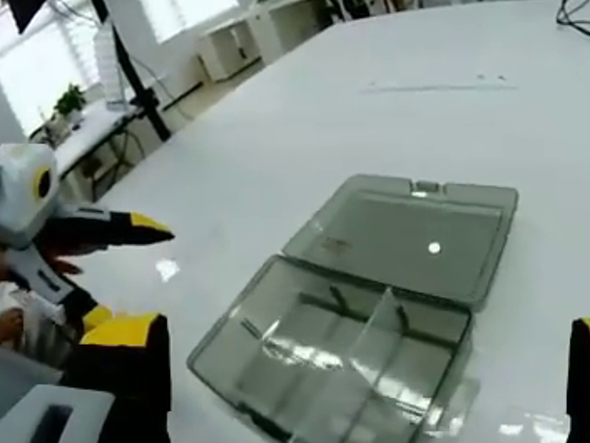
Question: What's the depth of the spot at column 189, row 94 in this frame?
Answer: Looks like 477.0 centimetres.

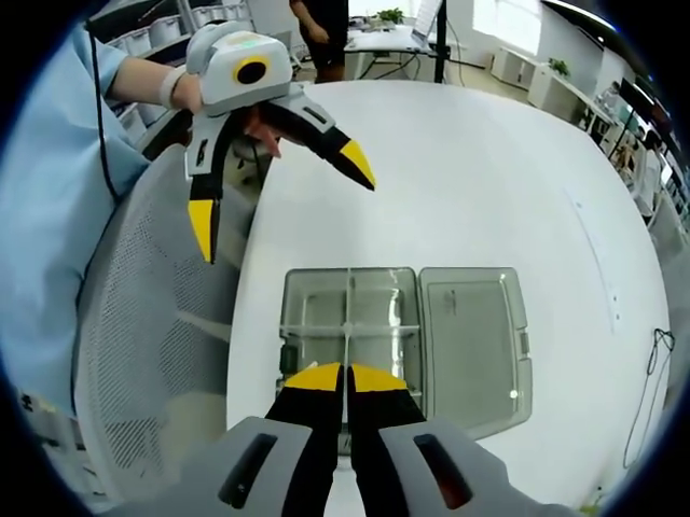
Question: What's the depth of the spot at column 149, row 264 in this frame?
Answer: Looks like 18.5 centimetres.

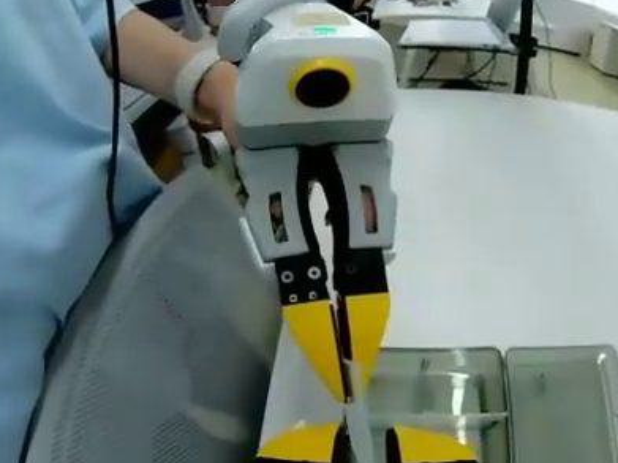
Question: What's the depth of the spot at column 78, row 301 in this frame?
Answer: Looks like 20.8 centimetres.

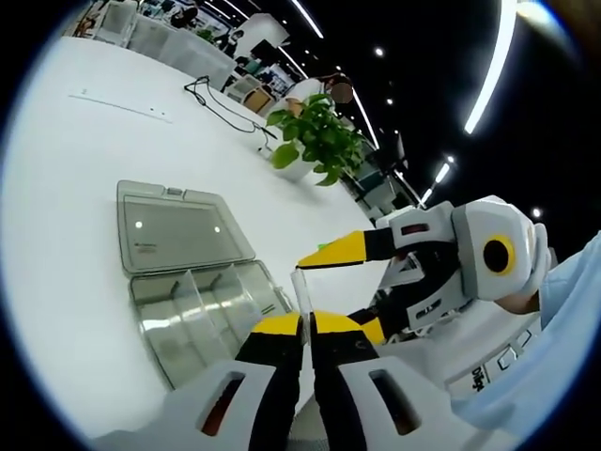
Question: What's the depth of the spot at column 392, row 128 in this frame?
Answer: Looks like 443.1 centimetres.

